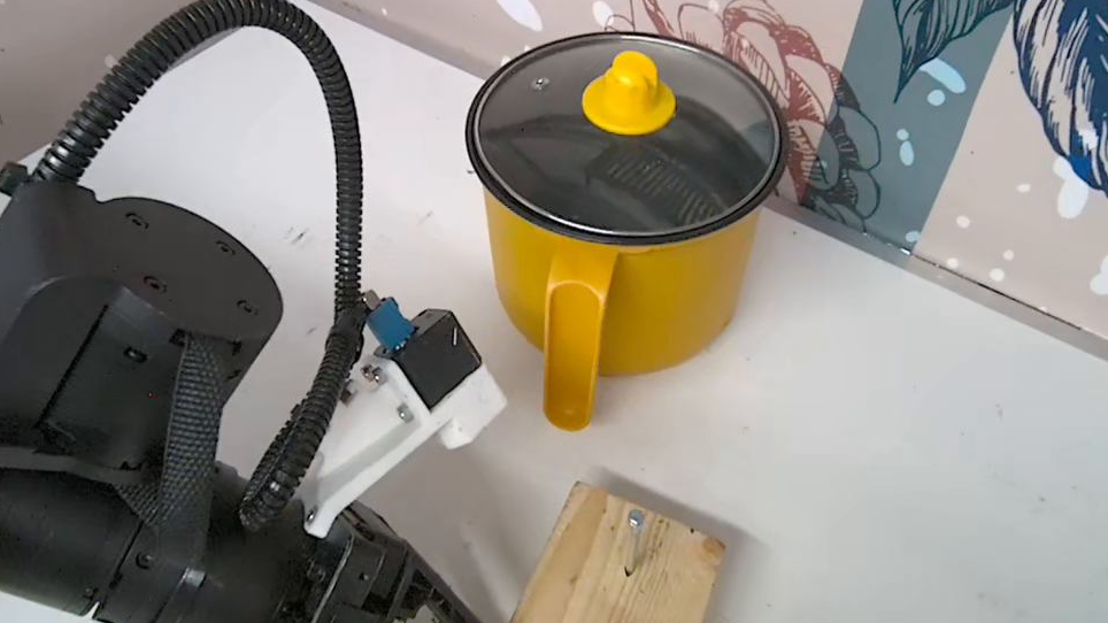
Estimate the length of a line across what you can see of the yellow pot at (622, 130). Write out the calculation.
Real size: about 19.0 cm
Edge pixels: (604, 34), (672, 365)
Size in pixels = sqrt((672 - 604)^2 + (365 - 34)^2) = 338 px
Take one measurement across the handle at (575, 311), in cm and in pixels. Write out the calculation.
Real size: about 9.7 cm
Edge pixels: (556, 426), (587, 242)
Size in pixels = sqrt((587 - 556)^2 + (426 - 242)^2) = 187 px
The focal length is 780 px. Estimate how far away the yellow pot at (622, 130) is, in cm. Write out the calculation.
Depth = focal length * real size / size in pixels = 780 * 19.0 / 338 = 43.8 cm
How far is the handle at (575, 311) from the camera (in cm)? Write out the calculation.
Depth = focal length * real size / size in pixels = 780 * 9.7 / 187 = 40.5 cm
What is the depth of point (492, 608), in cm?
38.9
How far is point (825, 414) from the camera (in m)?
0.46
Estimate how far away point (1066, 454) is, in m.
0.45
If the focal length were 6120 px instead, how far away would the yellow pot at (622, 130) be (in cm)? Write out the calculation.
Depth = focal length * real size / size in pixels = 6120 * 19.0 / 338 = 344.0 cm
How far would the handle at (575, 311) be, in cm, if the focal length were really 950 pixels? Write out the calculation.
Depth = focal length * real size / size in pixels = 950 * 9.7 / 187 = 49.3 cm
